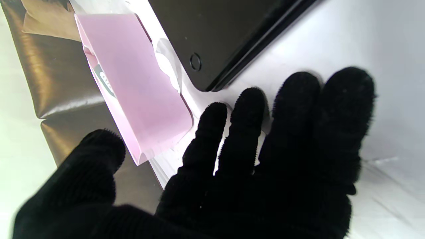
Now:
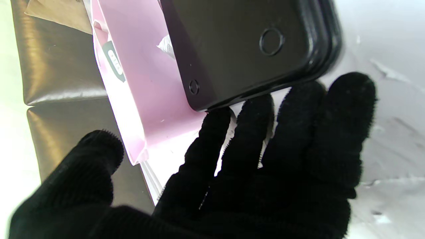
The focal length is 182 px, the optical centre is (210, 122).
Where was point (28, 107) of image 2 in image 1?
[41, 120]
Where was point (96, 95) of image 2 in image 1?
[100, 101]
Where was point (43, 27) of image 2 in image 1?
[41, 42]
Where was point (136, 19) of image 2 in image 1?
[119, 40]
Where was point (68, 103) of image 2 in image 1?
[76, 112]
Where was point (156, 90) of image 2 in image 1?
[144, 103]
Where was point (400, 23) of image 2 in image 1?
[308, 48]
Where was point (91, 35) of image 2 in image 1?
hidden
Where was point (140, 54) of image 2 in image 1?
[126, 73]
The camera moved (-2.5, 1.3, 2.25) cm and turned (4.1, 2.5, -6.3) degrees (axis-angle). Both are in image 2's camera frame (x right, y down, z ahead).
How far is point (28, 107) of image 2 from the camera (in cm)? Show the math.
Match in image 1: (41, 120)
Lens distortion: small
Corrected for the turn = (41, 120) rotated by (-4.1, -2.5, 6.3) degrees = (27, 113)
Shift in y = 113 - 107 = 6 px, too small to triangulate
Depth by eye ≈ 38.5 cm
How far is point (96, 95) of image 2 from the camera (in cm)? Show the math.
Match in image 1: (100, 101)
Lens distortion: small
Corrected for the turn = (100, 101) rotated by (-4.1, -2.5, 6.3) degrees = (92, 101)
Shift in y = 101 - 95 = 6 px, too small to triangulate
Depth by eye ≈ 47.4 cm
